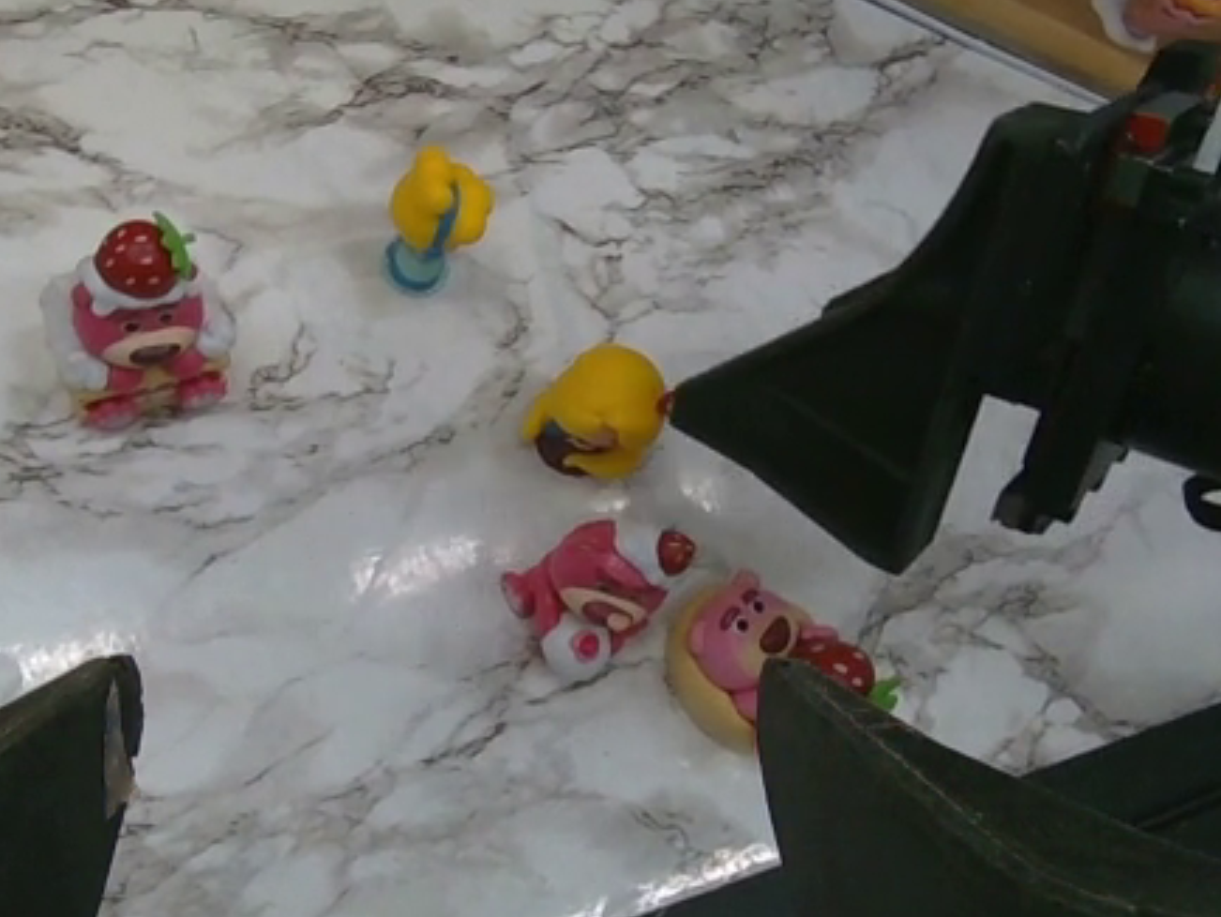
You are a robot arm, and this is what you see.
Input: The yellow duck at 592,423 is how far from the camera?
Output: 34.4 centimetres
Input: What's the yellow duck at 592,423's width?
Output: 3.7 centimetres
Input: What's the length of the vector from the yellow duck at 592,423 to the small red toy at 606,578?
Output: 5.0 centimetres
